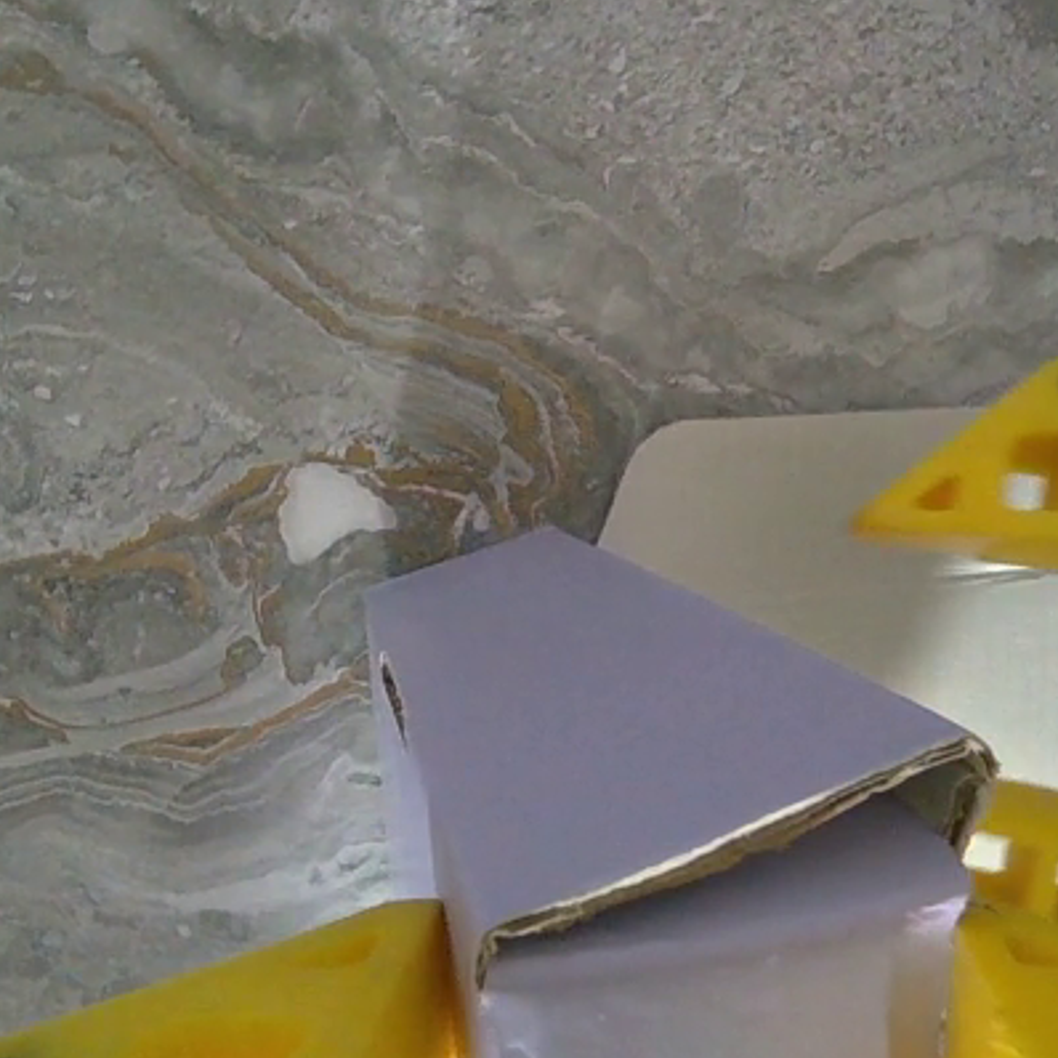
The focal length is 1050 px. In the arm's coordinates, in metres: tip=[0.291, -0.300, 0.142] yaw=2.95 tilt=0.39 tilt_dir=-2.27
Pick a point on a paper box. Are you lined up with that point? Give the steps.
Paper box: at (695, 833)
Spot straight below the gripper: (684, 962)
Error right in the image ≈ -0.001 m
Error up in the image ≈ 0.016 m
Image right, in the arm's axes = (cos(yaw), sin(yaw)) = (cos(2.95), sin(2.95)) = (-0.982, 0.190)
Image up, in the arm's axes = (-sin(yaw), cos(yaw)) = (-0.190, -0.982)
Move = error right * image right + error up * image up = -0.001 * (-0.982, 0.190) + 0.016 * (-0.190, -0.982) = (-0.002, -0.016) m
New position = tip + move = (0.291, -0.300) + (-0.002, -0.016) = (0.289, -0.316) m
Distance to move = sqrt((-0.002)^2 + (-0.016)^2) = 0.016 m
Lined up (within 0.02 m)? 0.016 < 0.02, so yes
